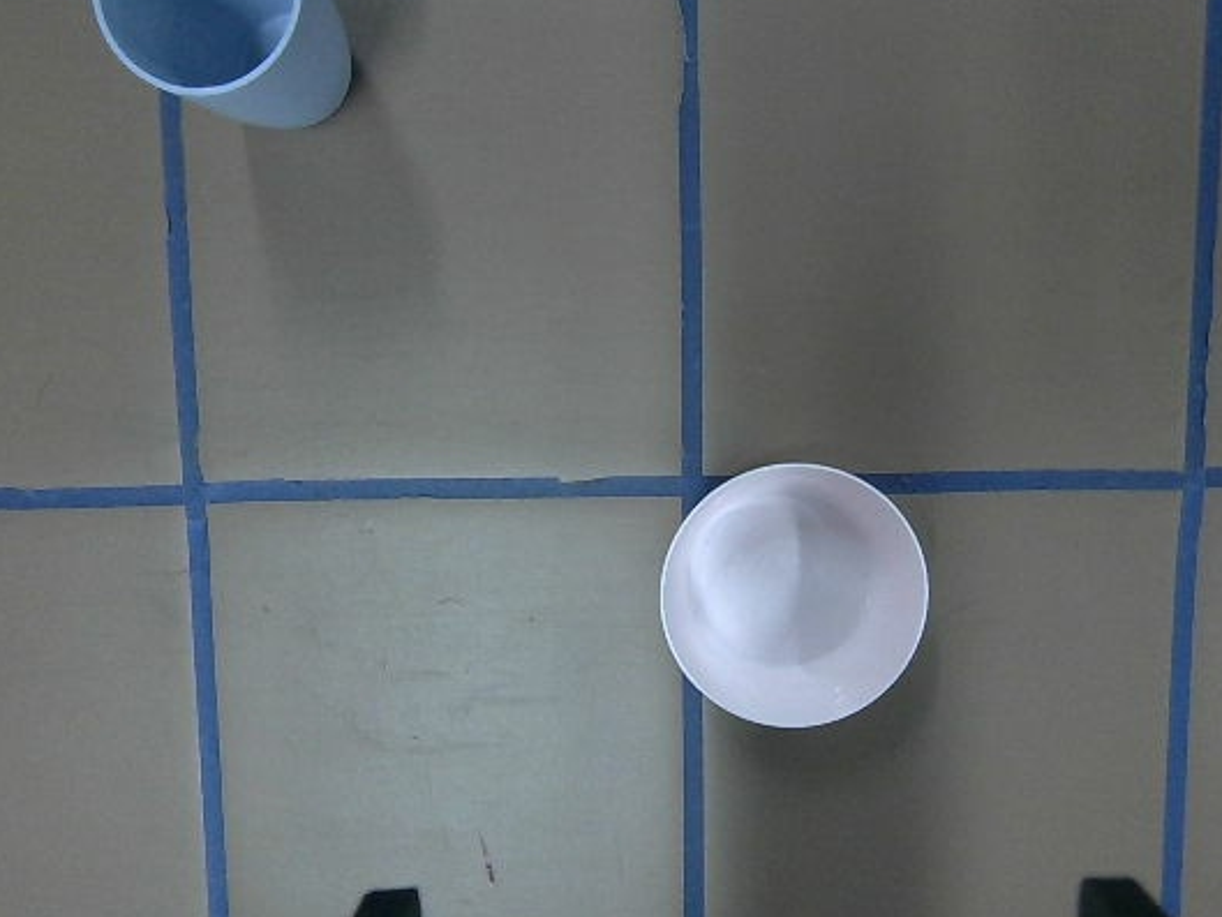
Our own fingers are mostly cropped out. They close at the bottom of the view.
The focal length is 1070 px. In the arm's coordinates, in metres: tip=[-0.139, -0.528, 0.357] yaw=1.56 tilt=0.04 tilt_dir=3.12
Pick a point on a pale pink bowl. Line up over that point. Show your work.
Pale pink bowl: at (793, 594)
Going straight down, the gripper lands at: (691, 590)
Offset right in the picture ≈ 0.049 m
Offset up in the picture ≈ -0.003 m
Picture right, in the arm's axes = (cos(yaw), sin(yaw)) = (cos(1.56), sin(1.56)) = (0.011, 1.000)
Picture up, in the arm's axes = (-sin(yaw), cos(yaw)) = (-1.000, 0.011)
Move = offset right × picture right + offset up × picture up = 0.049 × (0.011, 1.000) + (-0.003) × (-1.000, 0.011) = (0.004, 0.049) m
New position = tip + move = (-0.139, -0.528) + (0.004, 0.049) = (-0.135, -0.479) m
Length of the move = √(0.004² + 0.049²) = 0.049 m
Lined up already (within 0.02 m)? 0.049 ≥ 0.02, so no
